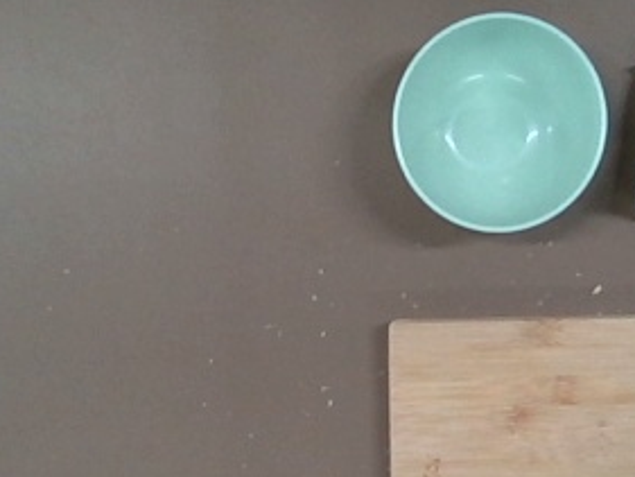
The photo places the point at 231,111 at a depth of 0.557 metres.
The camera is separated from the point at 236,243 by 0.559 metres.
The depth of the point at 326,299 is 0.556 metres.
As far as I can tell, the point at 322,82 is 0.553 metres from the camera.
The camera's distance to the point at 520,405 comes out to 0.534 metres.
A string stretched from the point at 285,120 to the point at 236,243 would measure 0.082 metres.
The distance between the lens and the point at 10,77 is 0.567 metres.
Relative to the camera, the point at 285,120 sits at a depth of 0.555 metres.
